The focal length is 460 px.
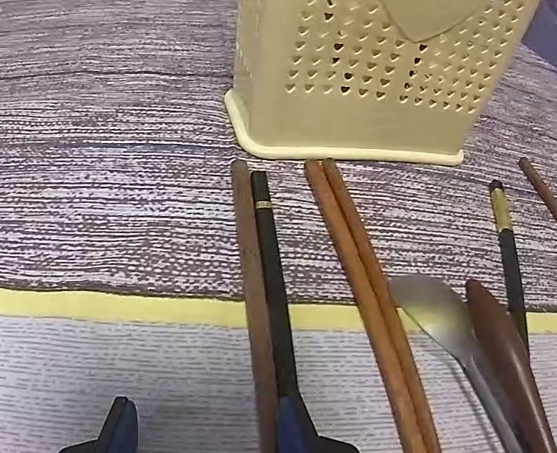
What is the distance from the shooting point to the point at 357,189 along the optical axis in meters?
0.212

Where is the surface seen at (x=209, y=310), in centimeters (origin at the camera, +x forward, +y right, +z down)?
(15.1, -2.4, 2.9)

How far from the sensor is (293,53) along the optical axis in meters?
0.179

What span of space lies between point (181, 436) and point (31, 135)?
0.167 metres

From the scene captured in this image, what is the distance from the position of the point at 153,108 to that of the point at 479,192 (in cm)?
18.2

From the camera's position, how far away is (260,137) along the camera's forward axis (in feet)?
0.697

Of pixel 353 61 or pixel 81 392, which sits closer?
pixel 81 392

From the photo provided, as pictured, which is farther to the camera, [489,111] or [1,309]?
[489,111]

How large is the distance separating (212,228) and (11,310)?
0.272ft

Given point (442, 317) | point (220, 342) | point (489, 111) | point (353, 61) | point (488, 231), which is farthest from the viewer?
point (489, 111)

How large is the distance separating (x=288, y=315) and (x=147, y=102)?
0.471ft

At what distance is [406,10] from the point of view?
170mm

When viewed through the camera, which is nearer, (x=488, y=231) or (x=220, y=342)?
(x=220, y=342)

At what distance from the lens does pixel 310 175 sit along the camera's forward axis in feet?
0.674

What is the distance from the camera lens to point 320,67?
0.617ft

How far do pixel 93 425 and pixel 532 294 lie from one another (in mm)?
195

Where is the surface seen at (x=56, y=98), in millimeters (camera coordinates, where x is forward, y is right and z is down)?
(220, -118, -74)

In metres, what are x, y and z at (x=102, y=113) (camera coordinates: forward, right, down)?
(0.218, -0.089, -0.061)

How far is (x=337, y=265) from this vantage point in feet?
0.583

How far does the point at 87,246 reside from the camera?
16.0 centimetres

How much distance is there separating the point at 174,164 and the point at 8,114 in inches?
3.94

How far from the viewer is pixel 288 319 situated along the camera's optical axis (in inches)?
6.03

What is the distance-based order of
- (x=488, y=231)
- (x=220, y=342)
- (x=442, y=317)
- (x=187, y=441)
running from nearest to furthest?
1. (x=187, y=441)
2. (x=220, y=342)
3. (x=442, y=317)
4. (x=488, y=231)
